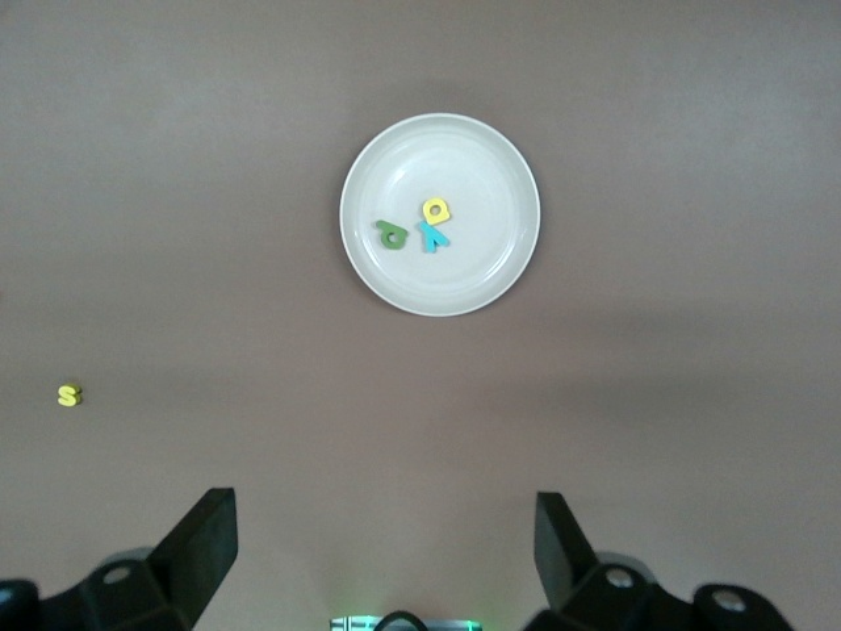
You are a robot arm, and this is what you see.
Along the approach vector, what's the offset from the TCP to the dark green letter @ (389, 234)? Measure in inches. It's 14.8 in.
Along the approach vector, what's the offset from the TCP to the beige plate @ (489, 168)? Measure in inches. It's 14.4 in.
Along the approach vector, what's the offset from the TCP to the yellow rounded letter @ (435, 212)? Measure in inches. It's 14.8 in.
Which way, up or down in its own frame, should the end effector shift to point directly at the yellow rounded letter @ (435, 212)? The gripper should go up.
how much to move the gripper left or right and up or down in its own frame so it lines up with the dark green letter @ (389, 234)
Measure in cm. Shift 2.1 cm left and 10.2 cm up.
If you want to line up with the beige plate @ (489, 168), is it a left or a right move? The beige plate @ (489, 168)? right.
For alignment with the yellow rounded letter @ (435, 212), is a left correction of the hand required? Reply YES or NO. NO.
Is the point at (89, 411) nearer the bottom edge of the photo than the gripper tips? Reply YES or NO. NO.
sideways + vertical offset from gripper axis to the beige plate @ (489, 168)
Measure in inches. Move the gripper 3.1 in right and 6.6 in up.
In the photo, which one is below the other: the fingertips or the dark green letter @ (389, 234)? In the photo, the fingertips are below the dark green letter @ (389, 234).
